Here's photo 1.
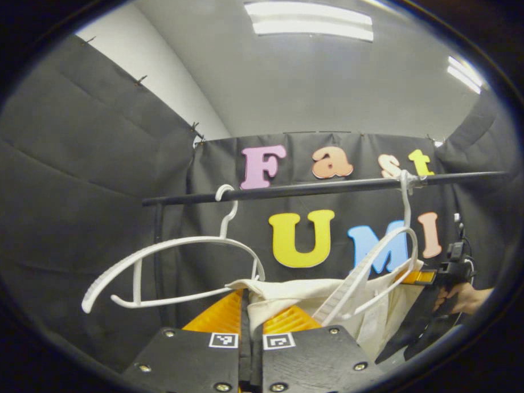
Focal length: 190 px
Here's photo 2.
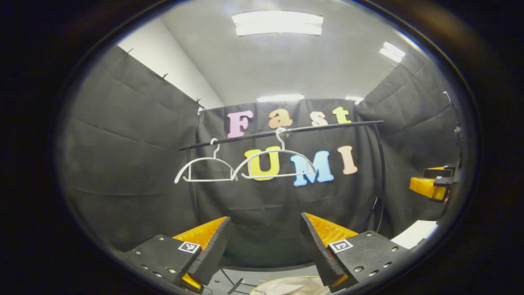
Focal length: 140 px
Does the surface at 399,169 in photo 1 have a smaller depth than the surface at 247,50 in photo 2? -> Yes
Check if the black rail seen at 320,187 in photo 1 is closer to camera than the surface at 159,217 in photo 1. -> Yes
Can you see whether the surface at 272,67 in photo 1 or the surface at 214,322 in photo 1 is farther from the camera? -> The surface at 272,67 in photo 1
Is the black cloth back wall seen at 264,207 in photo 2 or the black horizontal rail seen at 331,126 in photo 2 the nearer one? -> The black horizontal rail
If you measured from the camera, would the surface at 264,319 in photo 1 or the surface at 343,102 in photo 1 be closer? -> The surface at 264,319 in photo 1
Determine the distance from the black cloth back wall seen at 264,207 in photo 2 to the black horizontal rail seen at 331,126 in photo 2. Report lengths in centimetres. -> 80.8 cm
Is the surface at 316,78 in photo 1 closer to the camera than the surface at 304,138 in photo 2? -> No
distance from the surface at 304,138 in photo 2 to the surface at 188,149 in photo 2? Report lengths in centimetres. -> 91.9 cm
